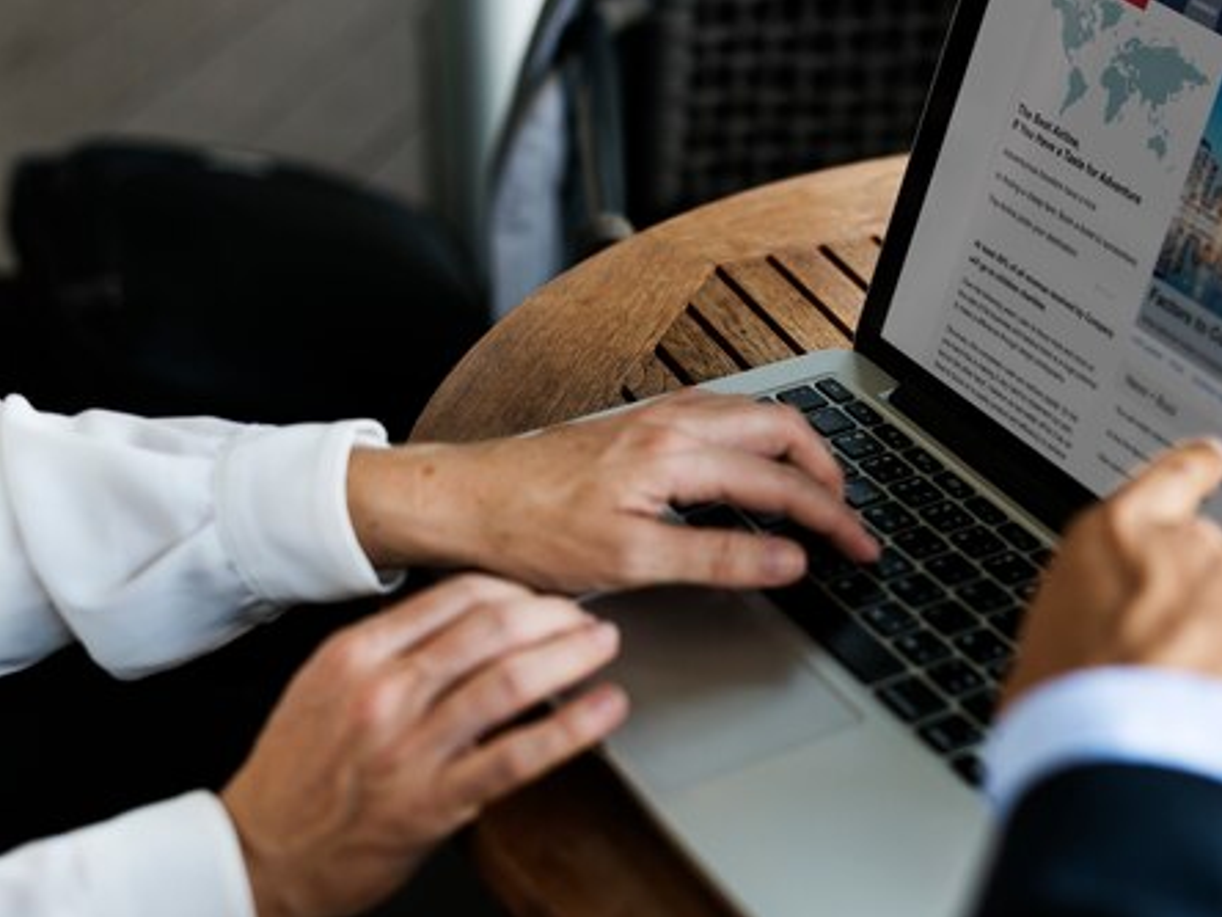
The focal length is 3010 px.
Tell me how wide the laptop trackpad at (714, 684) is.
9.3 cm

What's the depth of the laptop keyboard at (915, 579) in this frame?
116.1 cm

In terms of depth, which comes first from the camera: the laptop trackpad at (714, 684) or the black bag at (210, 290)?
the laptop trackpad

